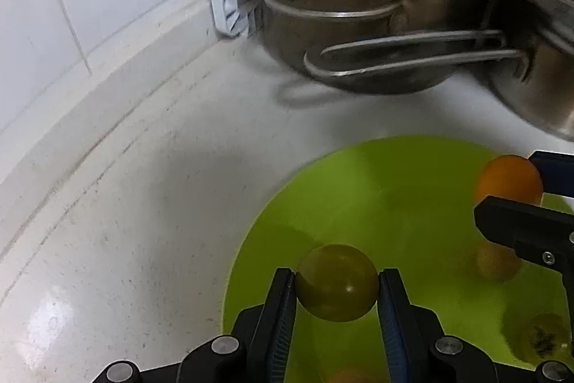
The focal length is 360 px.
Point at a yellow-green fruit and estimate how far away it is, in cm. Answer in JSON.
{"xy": [335, 279], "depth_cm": 11.0}
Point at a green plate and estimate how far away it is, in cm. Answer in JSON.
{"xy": [396, 198], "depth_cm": 21.0}
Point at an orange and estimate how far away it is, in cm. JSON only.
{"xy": [509, 177], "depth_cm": 13.5}
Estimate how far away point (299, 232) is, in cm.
18.9
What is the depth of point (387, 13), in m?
0.193
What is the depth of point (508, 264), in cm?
16.9
